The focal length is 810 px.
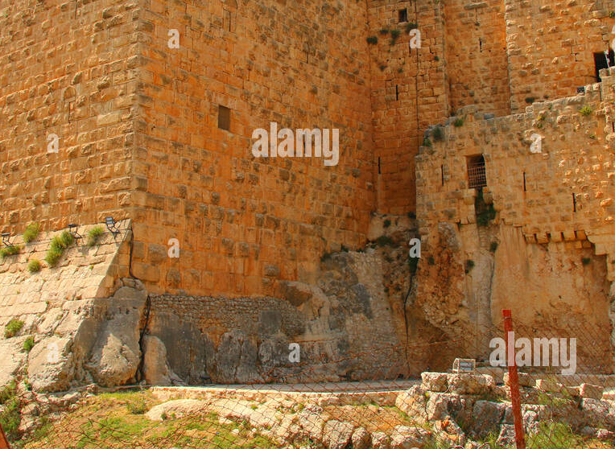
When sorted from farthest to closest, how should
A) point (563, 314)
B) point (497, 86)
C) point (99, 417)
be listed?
1. point (497, 86)
2. point (563, 314)
3. point (99, 417)

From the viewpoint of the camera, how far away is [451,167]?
1573cm

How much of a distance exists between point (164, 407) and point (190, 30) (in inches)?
255

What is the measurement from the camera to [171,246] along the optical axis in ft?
40.6

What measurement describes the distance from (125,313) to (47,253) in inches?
73.7

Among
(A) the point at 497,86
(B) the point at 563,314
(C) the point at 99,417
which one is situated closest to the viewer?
(C) the point at 99,417

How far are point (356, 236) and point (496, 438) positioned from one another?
7776 mm

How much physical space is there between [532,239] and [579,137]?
199cm

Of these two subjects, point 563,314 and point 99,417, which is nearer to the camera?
point 99,417

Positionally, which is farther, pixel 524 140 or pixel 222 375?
pixel 524 140

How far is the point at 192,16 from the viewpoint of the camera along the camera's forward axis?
13.4 meters

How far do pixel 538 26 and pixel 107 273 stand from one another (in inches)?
417

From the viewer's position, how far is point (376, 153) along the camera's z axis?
17467mm

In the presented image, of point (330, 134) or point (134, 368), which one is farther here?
point (330, 134)

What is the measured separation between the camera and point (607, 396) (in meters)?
10.6

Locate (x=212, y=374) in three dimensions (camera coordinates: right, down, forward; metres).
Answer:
(-1.44, 2.26, 12.33)

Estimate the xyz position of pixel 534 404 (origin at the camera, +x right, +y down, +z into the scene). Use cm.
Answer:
(263, 208, 955)

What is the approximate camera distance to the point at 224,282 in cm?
1321

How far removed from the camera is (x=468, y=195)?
15.5 m

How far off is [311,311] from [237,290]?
1662mm

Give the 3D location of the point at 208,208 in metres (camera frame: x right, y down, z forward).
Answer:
(-1.60, -0.27, 13.15)

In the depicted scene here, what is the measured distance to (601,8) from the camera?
16.4 metres

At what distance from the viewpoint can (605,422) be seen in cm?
963
